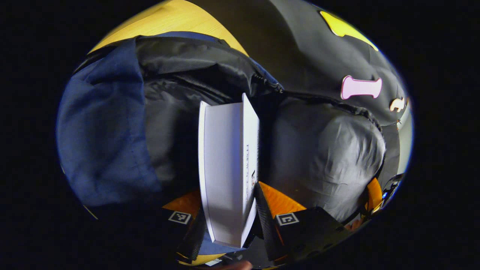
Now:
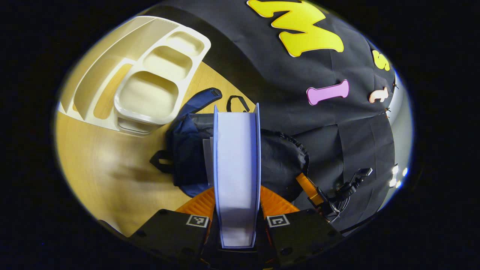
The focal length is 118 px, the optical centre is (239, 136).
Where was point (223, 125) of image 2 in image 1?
moved
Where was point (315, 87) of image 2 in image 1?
[353, 77]
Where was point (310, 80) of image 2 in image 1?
[350, 66]
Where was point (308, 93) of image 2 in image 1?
[344, 82]
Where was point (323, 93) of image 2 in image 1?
[357, 87]
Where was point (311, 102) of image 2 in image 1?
[343, 95]
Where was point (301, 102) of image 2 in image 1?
[330, 92]
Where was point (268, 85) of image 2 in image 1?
[298, 58]
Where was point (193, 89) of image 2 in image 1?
[184, 26]
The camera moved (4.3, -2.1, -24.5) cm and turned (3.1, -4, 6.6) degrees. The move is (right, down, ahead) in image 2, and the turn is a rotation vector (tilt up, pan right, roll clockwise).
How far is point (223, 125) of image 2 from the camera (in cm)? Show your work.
In image 1: it moved, so can't triangulate
Depth ≈ 10.4 cm
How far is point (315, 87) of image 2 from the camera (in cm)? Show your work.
In image 1: (353, 77)
Lens distortion: too large to triangulate
Depth ≈ 46.5 cm
